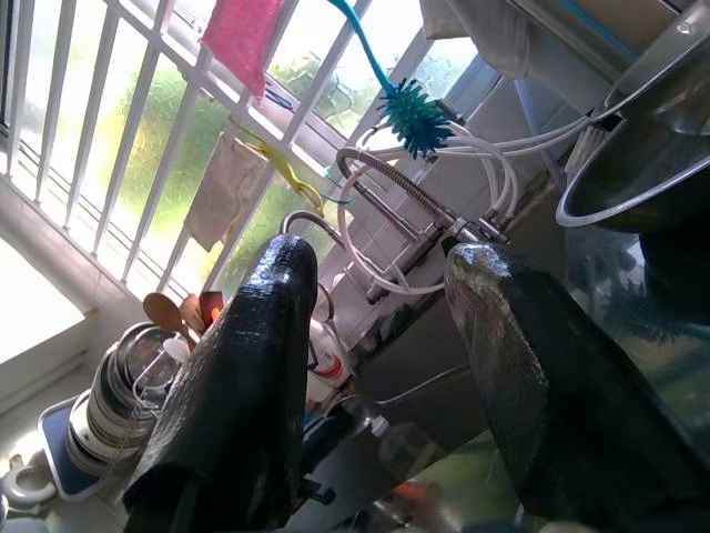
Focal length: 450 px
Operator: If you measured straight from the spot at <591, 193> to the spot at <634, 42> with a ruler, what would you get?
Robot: roughly 12.2 cm
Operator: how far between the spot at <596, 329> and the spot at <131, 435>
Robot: roughly 109.0 cm
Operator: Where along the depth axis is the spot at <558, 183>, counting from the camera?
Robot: Around 50.4 cm.
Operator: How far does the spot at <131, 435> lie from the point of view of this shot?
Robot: Somewhere near 94.5 cm.
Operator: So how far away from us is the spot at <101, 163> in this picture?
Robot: The spot at <101, 163> sits about 100.0 cm away.
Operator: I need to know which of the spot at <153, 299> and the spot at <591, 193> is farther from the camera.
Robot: The spot at <153, 299> lies farther out.
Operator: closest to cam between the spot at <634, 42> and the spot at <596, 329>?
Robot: The spot at <596, 329> is closest.
